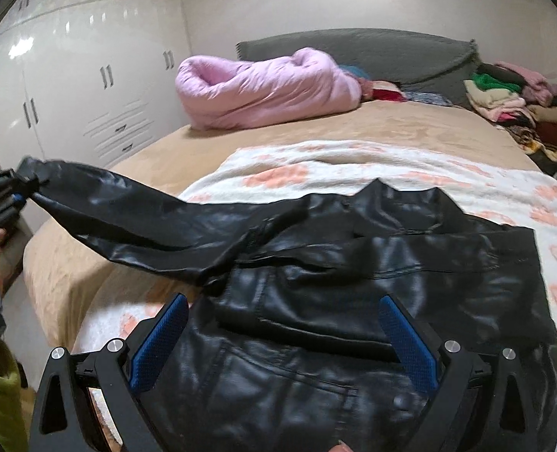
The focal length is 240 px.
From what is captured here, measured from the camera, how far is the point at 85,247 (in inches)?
16.00

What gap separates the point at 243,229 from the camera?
1.012 feet

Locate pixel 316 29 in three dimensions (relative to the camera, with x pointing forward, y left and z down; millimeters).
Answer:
(1522, -324, -1733)

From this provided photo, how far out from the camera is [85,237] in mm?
220

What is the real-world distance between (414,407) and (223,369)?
173mm

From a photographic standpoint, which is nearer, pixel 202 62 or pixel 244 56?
pixel 202 62

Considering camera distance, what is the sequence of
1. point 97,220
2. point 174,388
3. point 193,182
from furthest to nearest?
point 193,182 → point 97,220 → point 174,388

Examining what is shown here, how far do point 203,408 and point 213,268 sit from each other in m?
0.152

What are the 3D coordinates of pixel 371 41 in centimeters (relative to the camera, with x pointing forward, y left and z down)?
(131.7, -71.7, -145.7)

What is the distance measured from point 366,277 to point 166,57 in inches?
108.92

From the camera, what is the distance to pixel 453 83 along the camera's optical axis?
116.4 cm

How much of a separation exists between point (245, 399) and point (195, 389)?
0.155 ft

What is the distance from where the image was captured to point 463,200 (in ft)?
1.136

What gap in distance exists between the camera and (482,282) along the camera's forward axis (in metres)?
0.186

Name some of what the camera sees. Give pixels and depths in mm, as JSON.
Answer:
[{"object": "rolled pink quilt", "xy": [263, 90], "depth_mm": 836}, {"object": "grey headboard", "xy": [382, 51], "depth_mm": 1322}, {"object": "black leather jacket", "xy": [324, 270], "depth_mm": 237}, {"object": "tan bed", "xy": [420, 124], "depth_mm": 786}]

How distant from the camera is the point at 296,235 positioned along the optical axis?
0.984 ft

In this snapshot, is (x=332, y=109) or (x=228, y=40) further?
(x=228, y=40)

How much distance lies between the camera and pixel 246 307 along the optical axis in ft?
0.730
